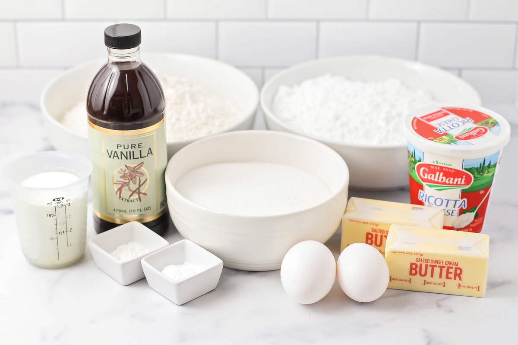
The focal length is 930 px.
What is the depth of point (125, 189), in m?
0.80
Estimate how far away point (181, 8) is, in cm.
102.6
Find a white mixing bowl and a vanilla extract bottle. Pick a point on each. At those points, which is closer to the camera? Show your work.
White mixing bowl: pixel (370, 70), depth ≈ 102.0 cm
Vanilla extract bottle: pixel (127, 137), depth ≈ 77.1 cm
Depths: 77.1 < 102.0
Closer: vanilla extract bottle
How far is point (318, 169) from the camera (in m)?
0.86
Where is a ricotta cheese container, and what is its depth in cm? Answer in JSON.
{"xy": [455, 161], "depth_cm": 78.9}
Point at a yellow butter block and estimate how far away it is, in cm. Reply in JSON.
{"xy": [381, 219], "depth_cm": 79.4}
